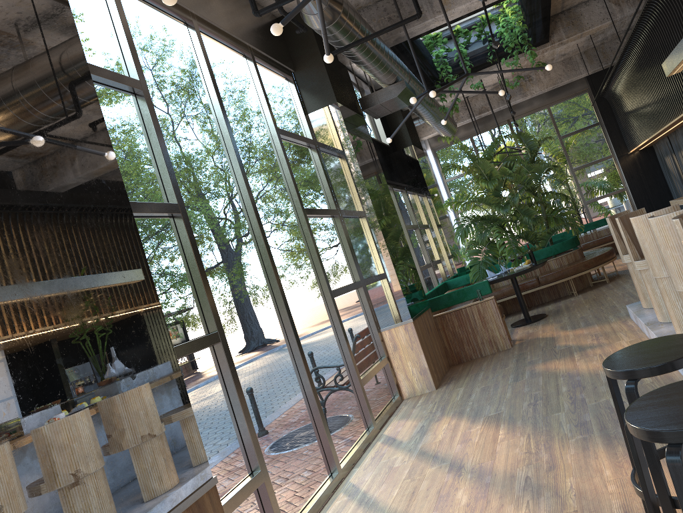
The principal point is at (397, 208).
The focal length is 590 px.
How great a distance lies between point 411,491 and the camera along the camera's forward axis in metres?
3.71

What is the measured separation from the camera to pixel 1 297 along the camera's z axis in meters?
1.84

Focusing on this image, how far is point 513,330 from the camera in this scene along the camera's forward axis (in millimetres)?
8170

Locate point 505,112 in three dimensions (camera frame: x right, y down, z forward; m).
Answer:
(2.57, -2.30, 14.14)

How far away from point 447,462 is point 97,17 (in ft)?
11.9

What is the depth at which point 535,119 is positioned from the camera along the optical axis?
1408 cm

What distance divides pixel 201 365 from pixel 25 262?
1581 mm

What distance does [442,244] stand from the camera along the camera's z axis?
10.3 m

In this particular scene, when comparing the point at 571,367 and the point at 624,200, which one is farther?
the point at 624,200

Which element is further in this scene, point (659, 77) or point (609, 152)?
point (609, 152)

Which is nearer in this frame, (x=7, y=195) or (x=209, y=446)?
(x=7, y=195)

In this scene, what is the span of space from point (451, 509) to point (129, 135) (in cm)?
281

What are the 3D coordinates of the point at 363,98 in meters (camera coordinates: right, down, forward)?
(-0.44, -1.39, 7.44)

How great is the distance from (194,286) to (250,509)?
51.6 inches

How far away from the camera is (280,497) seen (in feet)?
12.0

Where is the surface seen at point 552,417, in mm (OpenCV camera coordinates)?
(1088, 1459, 4158)

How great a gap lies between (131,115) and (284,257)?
1.78 m

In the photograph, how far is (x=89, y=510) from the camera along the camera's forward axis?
6.13ft

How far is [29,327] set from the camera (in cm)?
189

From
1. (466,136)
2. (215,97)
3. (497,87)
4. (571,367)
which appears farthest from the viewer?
(466,136)

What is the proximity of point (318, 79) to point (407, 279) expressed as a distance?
2.46 m

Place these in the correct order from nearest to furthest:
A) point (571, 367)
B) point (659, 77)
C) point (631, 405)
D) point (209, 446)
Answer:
point (631, 405)
point (209, 446)
point (571, 367)
point (659, 77)

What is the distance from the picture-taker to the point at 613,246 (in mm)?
13459
